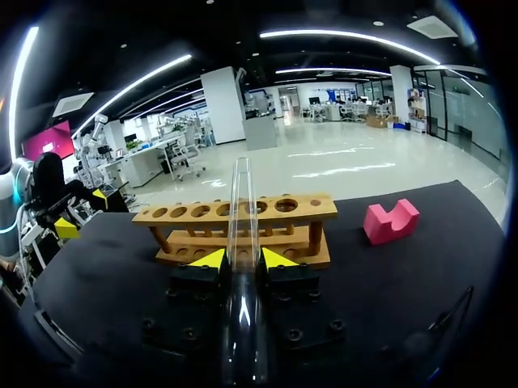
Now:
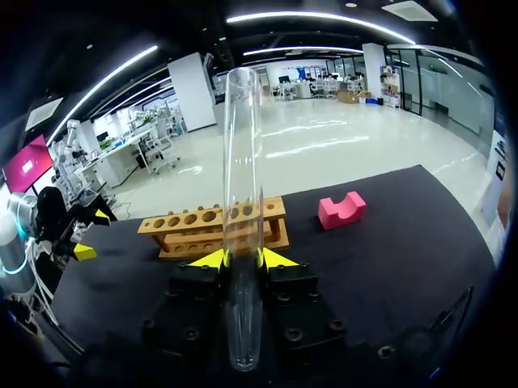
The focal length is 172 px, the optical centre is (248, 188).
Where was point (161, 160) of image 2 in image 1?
[186, 168]
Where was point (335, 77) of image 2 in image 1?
[364, 100]
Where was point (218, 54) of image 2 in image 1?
[250, 70]
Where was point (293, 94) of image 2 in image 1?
[322, 116]
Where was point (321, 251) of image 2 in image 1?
[370, 272]
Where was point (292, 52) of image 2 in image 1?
[323, 73]
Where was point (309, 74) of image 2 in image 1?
[339, 97]
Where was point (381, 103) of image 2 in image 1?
[408, 127]
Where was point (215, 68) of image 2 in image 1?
[248, 84]
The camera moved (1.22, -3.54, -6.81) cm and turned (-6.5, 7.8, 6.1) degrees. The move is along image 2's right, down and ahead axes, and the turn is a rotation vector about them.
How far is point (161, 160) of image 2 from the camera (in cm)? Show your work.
In image 1: (186, 168)
Lens distortion: too large to triangulate
Estimated depth ≈ 307.8 cm
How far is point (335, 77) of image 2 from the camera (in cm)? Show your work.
In image 1: (364, 100)
Lens distortion: too large to triangulate
Estimated depth ≈ 503.6 cm
